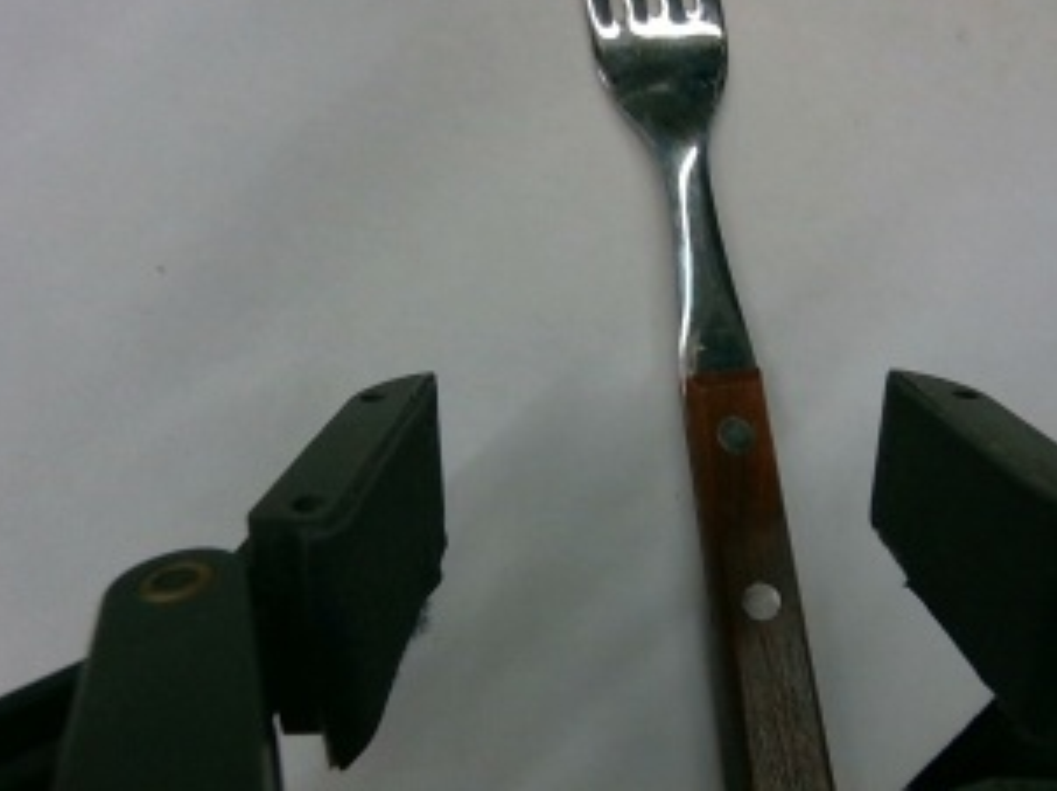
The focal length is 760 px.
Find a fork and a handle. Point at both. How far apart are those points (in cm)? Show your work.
Fork: pixel (656, 36), depth ≈ 13.6 cm
Handle: pixel (775, 747), depth ≈ 12.2 cm
Difference in the image plane ≈ 12.2 cm
Depth difference = 13.6 - 12.2 = 1.4 cm
Straight-line distance = sqrt(difference in the image plane^2 + depth difference^2) = sqrt(12.2^2 + 1.4^2) = 12.3 cm
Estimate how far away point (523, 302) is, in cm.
13.3
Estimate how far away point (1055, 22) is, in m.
0.14
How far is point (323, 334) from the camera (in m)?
0.13
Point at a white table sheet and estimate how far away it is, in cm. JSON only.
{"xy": [260, 183], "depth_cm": 13.3}
